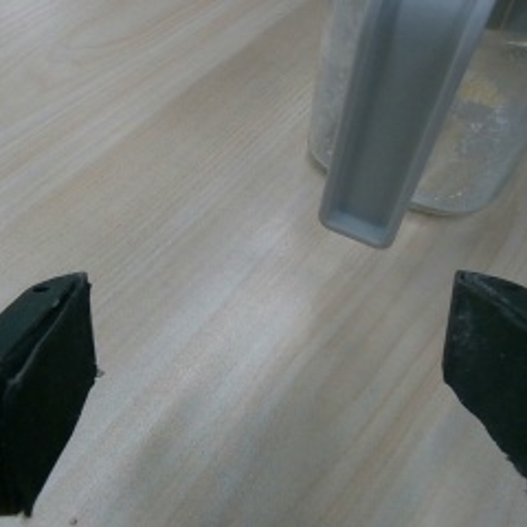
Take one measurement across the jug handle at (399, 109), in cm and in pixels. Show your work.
Actual size ~ 2.2 cm
Edges: (348, 88), (439, 126)
Apparent size = sqrt((439 - 348)**2 + (126 - 88)**2) = 99 px
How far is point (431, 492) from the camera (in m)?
0.12
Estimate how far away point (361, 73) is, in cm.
10.4
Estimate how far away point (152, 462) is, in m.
0.13
